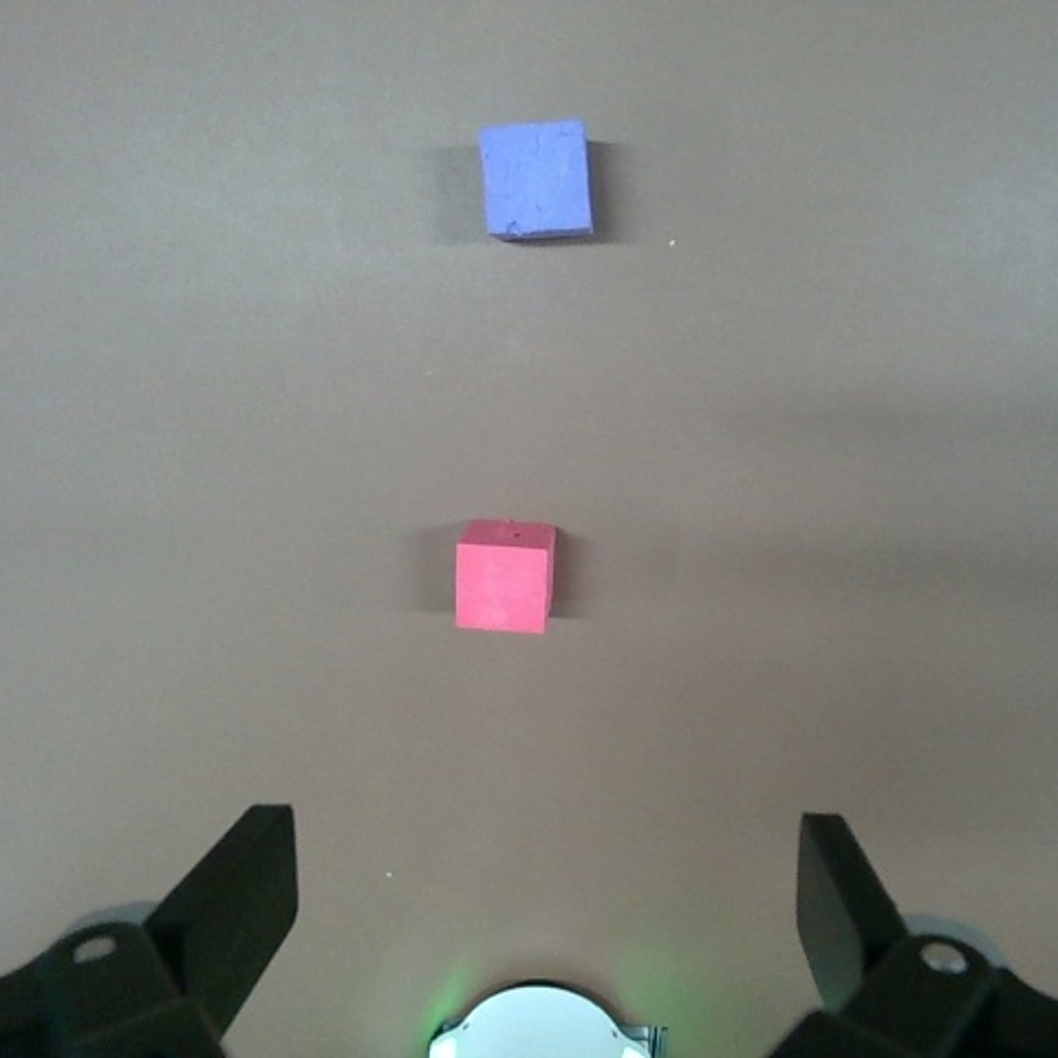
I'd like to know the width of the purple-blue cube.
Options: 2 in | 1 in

2 in

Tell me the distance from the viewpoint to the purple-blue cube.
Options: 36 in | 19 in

19 in

